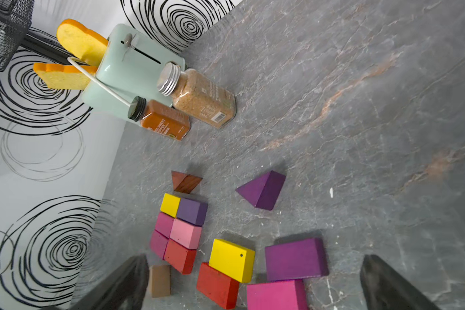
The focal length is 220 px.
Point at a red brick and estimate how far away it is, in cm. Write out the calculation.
Position in the image: (215, 284)
Endpoints: (210, 298), (224, 274)
Span in the image = √((224 − 210)² + (298 − 274)²) = 28 px
True span ≈ 3.3 cm
Distance = focal length × true span / span in the image = 220 × 3.3 / 28 = 25.9 cm
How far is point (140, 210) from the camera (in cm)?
49.4
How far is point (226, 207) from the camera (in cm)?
31.1
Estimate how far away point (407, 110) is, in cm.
19.4
